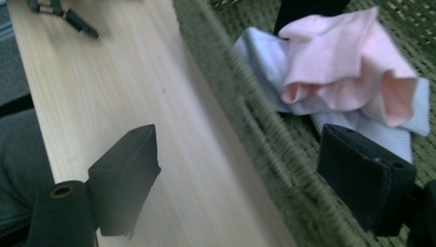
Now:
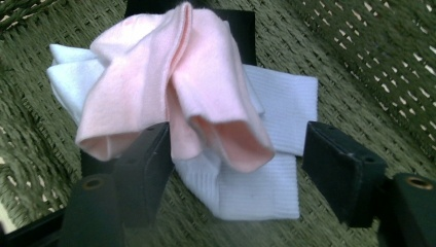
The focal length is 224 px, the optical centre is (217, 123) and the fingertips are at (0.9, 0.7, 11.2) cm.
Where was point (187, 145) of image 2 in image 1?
[351, 100]
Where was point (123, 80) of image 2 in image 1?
[320, 51]
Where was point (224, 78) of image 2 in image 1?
[399, 54]
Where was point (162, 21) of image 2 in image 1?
[338, 20]
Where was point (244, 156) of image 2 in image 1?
[400, 111]
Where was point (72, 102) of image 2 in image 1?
[268, 64]
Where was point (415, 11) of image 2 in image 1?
out of view
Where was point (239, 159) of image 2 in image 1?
[394, 112]
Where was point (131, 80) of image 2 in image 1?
[324, 51]
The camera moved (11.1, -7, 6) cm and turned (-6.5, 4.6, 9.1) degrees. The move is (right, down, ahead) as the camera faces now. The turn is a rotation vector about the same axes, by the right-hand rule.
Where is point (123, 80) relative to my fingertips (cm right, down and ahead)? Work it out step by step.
Match in image 1: (320, 51)
Lens distortion: small
Without the rotation = (320, 51) rotated by (6.5, -4.6, -9.1) degrees = (289, 10)
Parallax in x = 289 - 123 = 166 px
Pixels from centre = 289 - 217 = 72 px
Depth = (focal length * move right - pixels from centre * move ahead) / parallax = (224 * 11.1 - 72 * 6) / 166 = (2486.4 - 432) / 166 = 2054.4 / 166 = 12.4 cm
Right of the camera = (x - centre x) * depth / focal length = (123 - 217) * 12.4 / 224 = -5.2 cm
Down from the camera = (y - centre y) * depth / focal length = (80 - 123) * 12.4 / 224 = -2.4 cm
From the fingertips = (right, down, depth) - fingertips = (-5.2, -2.4, 12.4) - (0.9, 0.7, 11.2) = (-6.1, -3.1, 1.2) cm
Between the fingers? no
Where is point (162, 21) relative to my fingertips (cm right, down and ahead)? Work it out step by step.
Match in image 1: (338, 20)
Lens distortion: small
Without the rotation = (338, 20) rotated by (6.5, -4.6, -9.1) degrees = (303, -25)
Parallax in x = 303 - 162 = 141 px
Pixels from centre = 303 - 217 = 86 px
Depth = (focal length * move right - pixels from centre * move ahead) / parallax = (224 * 11.1 - 86 * 6) / 141 = (2486.4 - 516) / 141 = 1970.4 / 141 = 14.0 cm
Right of the camera = (x - centre x) * depth / focal length = (162 - 217) * 14.0 / 224 = -3.4 cm
Down from the camera = (y - centre y) * depth / focal length = (21 - 123) * 14.0 / 224 = -6.4 cm
From the fingertips = (right, down, depth) - fingertips = (-3.4, -6.4, 14.0) - (0.9, 0.7, 11.2) = (-4.3, -7.1, 2.8) cm
Between the fingers? no
